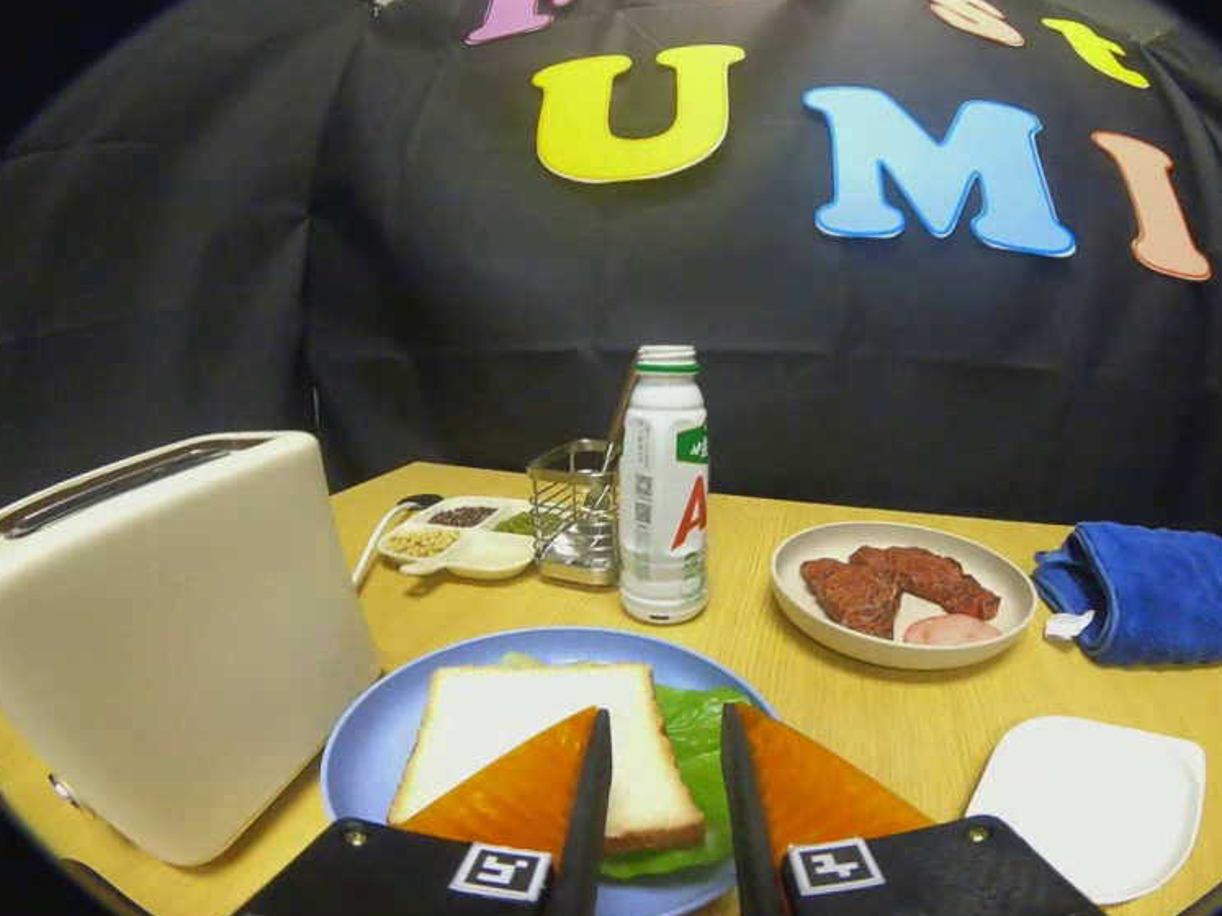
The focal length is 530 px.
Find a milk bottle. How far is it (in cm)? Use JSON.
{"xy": [664, 483], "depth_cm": 33.0}
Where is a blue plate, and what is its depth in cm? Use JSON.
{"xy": [368, 758], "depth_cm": 18.5}
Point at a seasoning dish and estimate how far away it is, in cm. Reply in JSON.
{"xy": [460, 535], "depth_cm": 45.6}
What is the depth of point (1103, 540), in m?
0.321
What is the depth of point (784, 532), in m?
0.542
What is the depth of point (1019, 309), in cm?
52.6
